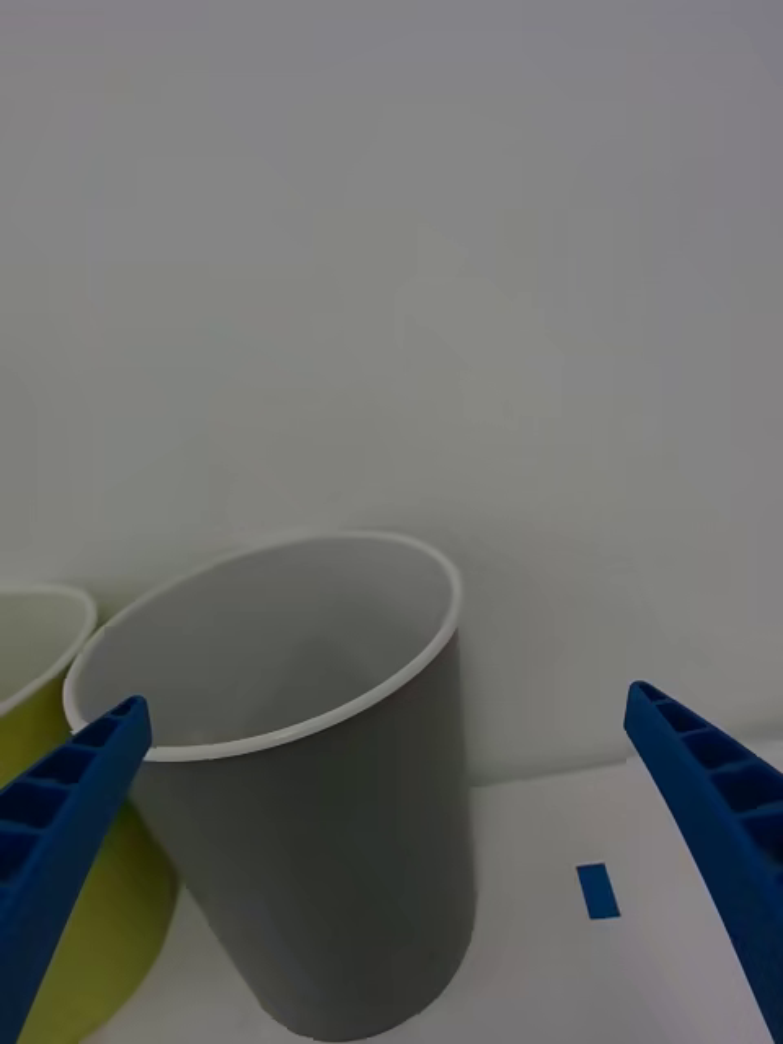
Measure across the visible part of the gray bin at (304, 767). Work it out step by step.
Real span ≈ 28.1 cm
Edge pixels: (209, 567), (466, 946)
Span in pixels = √((466 - 209)² + (946 - 567)²) = 458 px
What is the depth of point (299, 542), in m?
0.431
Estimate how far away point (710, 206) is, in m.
0.356
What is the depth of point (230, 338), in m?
0.387
